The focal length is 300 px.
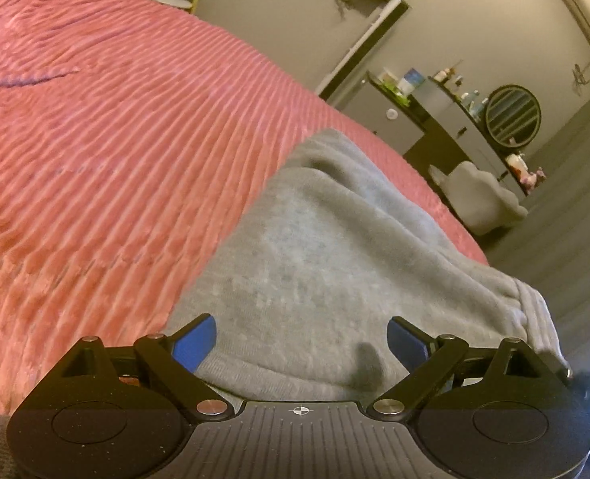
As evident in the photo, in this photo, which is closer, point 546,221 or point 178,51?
point 178,51

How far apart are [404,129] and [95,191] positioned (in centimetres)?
159.0

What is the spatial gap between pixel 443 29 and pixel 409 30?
0.717 feet

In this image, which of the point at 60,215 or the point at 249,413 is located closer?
the point at 249,413

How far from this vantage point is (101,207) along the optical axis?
0.17 meters

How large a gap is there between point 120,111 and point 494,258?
6.182ft

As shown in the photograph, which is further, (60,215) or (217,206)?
(217,206)

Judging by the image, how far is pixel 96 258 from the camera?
150mm

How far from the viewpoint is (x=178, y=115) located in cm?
29.3

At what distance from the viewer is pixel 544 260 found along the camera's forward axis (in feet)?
3.88

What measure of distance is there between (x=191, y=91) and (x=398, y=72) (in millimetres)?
1689

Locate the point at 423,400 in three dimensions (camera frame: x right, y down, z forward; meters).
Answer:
(0.032, 0.040, 0.063)

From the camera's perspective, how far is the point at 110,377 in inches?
2.49

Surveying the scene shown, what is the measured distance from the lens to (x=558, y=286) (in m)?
1.04

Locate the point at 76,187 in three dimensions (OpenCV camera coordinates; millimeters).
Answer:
(-150, -37, 167)

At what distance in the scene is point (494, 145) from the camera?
165.8 centimetres

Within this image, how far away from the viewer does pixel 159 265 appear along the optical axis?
0.17 meters
